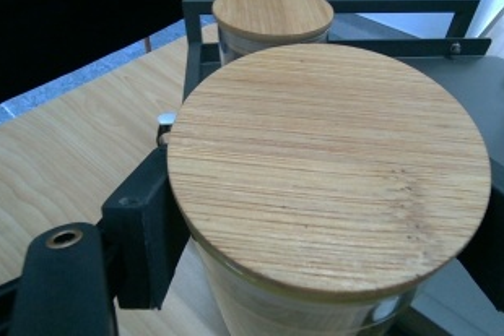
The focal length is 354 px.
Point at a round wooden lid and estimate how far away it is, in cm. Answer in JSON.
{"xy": [327, 166], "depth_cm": 6.0}
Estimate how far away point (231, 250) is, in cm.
5.0
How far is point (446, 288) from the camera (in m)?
0.172
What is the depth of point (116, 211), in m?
0.063
